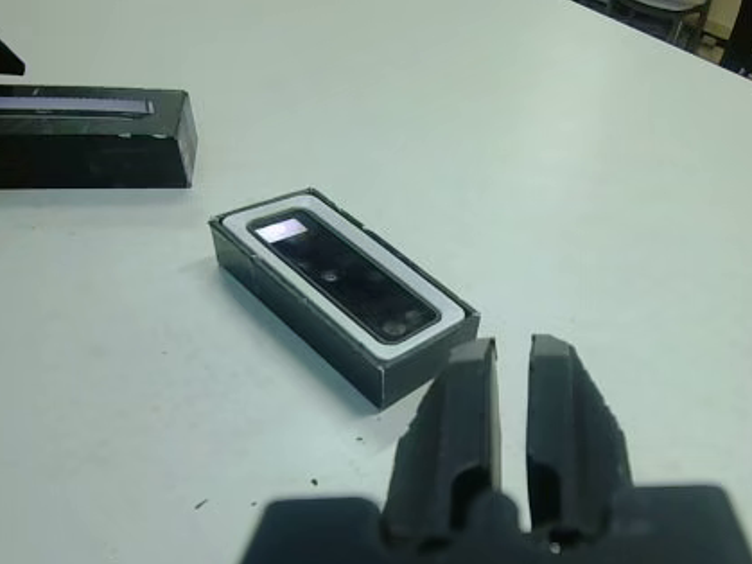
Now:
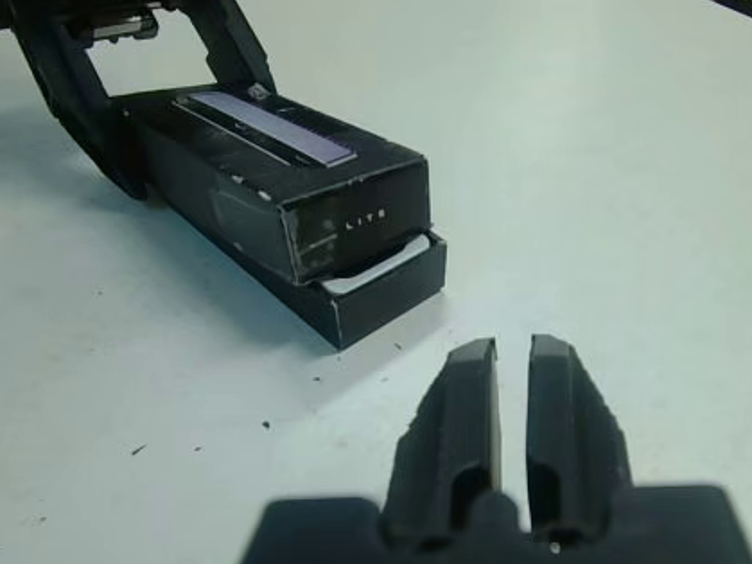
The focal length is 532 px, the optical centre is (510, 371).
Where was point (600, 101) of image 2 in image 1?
[617, 168]
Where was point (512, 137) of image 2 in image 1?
[535, 203]
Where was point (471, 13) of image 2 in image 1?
[496, 79]
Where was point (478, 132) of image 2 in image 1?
[504, 198]
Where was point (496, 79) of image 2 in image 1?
[520, 146]
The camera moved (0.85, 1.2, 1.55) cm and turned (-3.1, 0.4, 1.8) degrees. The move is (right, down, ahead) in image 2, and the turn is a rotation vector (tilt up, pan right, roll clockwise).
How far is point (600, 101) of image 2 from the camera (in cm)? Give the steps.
Match in image 1: (617, 168)
Lens distortion: small
With the camera's turn undone = (617, 168) rotated by (3.1, -0.4, -1.8) degrees = (609, 131)
Disparity in y = 131 − 101 = 30 px
Pixels from centre = 131 − 371 = -240 px
Depth = (focal length × move down − pixels from centre × move ahead) ÷ disparity = (532 × 1.2 − (-240) × 1.55) ÷ 30 = (638.4 − (-372)) ÷ 30 = 1010.4 ÷ 30 = 33.7 cm
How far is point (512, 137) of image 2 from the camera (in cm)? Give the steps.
Match in image 1: (535, 203)
Lens distortion: small
With the camera's turn undone = (535, 203) rotated by (3.1, -0.4, -1.8) degrees = (526, 170)
Disparity in y = 170 − 137 = 33 px
Pixels from centre = 170 − 371 = -201 px
Depth = (focal length × move down − pixels from centre × move ahead) ÷ disparity = (532 × 1.2 − (-201) × 1.55) ÷ 33 = (638.4 − (-311.55)) ÷ 33 = 949.95 ÷ 33 = 28.8 cm
